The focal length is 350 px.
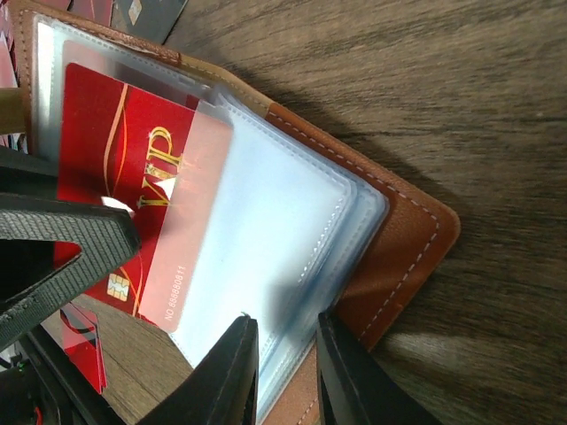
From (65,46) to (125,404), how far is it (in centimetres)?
21.3

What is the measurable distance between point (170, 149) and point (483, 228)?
0.286 ft

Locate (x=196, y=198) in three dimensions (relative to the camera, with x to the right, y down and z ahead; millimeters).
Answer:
(-27, -4, 111)

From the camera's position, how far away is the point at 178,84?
10.5cm

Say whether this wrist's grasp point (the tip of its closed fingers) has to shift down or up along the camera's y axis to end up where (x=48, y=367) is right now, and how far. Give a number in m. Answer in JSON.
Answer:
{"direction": "down", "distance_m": 0.120}

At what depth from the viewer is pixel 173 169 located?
0.359ft

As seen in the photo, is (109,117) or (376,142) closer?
(376,142)

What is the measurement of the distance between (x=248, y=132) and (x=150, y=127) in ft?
0.109

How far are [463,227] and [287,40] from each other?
7.0 centimetres

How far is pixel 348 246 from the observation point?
0.081 m

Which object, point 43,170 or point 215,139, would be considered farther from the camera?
point 43,170

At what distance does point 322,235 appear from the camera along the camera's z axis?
0.275 ft

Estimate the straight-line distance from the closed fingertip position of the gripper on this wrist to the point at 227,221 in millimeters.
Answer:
38

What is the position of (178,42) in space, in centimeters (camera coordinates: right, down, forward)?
(-4.1, -6.8, 13.7)

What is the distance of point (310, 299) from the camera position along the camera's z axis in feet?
0.297

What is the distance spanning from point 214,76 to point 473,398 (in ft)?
0.363

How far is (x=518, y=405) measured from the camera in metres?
0.069

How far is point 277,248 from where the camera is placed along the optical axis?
0.094m

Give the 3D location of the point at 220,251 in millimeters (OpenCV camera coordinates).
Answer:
(-19, 12, 110)

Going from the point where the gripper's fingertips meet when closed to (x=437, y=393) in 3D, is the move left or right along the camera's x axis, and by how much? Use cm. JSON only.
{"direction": "right", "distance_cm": 3.5}

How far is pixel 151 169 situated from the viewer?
0.111 meters

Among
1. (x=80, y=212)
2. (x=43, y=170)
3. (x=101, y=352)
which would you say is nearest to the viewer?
(x=80, y=212)

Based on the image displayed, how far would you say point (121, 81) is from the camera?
0.342 ft

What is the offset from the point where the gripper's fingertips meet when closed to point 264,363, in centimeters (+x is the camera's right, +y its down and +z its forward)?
(-0.7, 1.1, 0.9)

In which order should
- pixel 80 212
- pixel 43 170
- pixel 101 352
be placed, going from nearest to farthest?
pixel 80 212 < pixel 43 170 < pixel 101 352

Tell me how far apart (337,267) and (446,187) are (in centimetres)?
3.1

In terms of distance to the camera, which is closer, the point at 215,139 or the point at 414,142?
the point at 414,142
